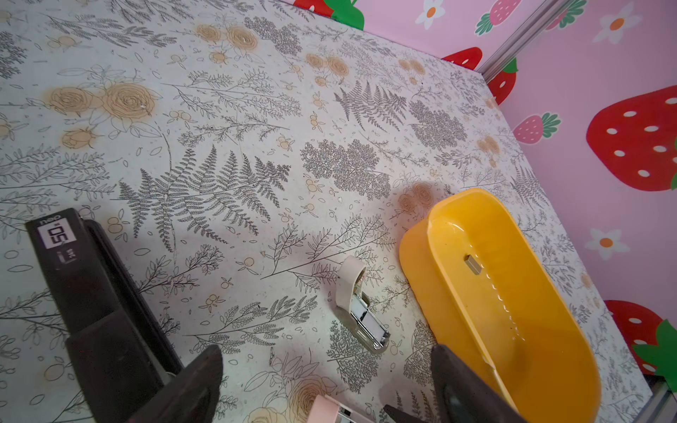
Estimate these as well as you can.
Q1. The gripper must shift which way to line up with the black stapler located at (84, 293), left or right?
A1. left

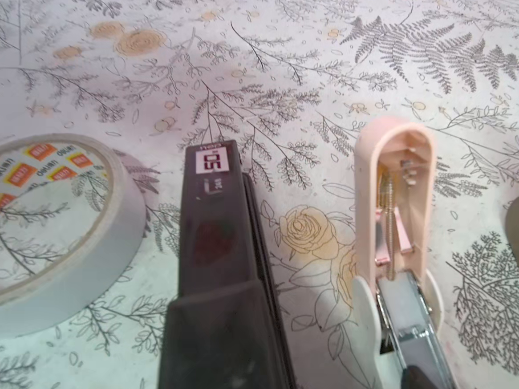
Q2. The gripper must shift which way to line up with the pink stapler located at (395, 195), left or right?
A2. right

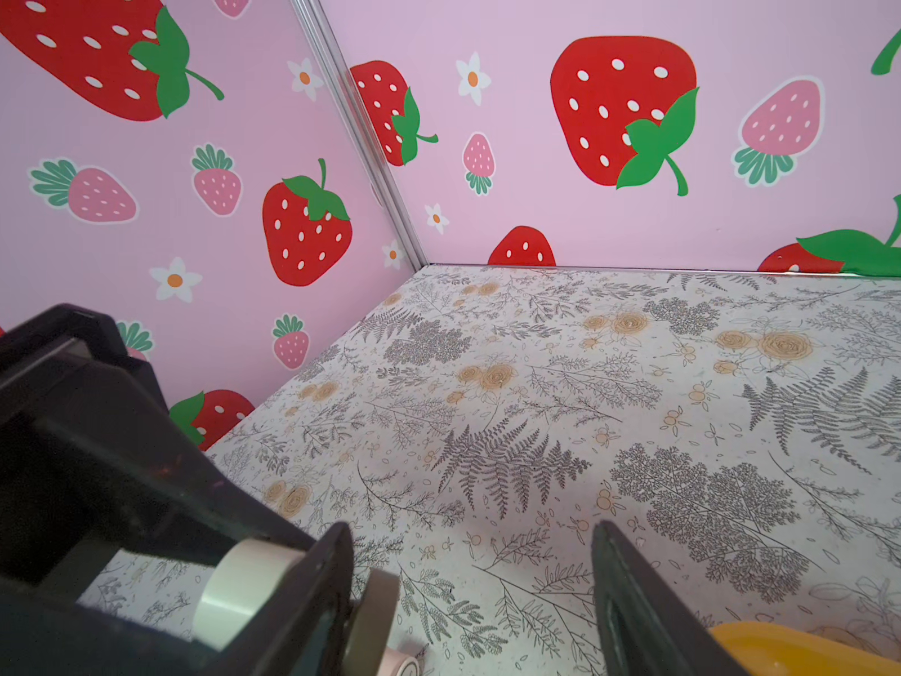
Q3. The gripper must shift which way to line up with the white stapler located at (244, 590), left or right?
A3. left

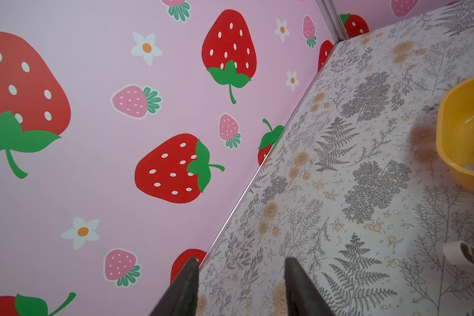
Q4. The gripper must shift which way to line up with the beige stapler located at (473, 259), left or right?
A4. right

